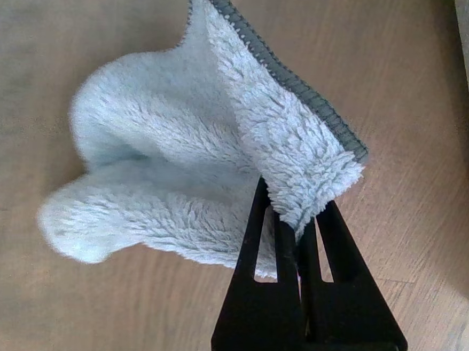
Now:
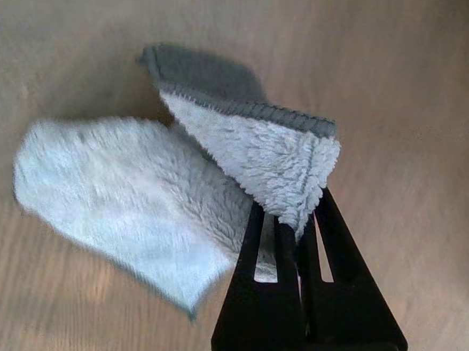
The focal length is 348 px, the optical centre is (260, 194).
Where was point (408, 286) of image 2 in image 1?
hidden
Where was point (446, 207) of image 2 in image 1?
[398, 186]
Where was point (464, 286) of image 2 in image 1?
[418, 262]
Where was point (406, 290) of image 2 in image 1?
hidden
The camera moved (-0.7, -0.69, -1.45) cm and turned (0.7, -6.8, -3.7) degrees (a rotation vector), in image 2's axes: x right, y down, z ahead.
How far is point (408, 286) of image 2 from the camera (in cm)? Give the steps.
In image 1: hidden, so can't triangulate
Estimated depth ≈ 34.4 cm
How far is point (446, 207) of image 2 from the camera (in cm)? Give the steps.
In image 1: (398, 186)
Lens distortion: small
Corrected for the turn = (398, 186) rotated by (-0.7, 6.8, 3.7) degrees = (448, 201)
Shift in y = 201 - 207 = -6 px, too small to triangulate
Estimated depth ≈ 32.9 cm
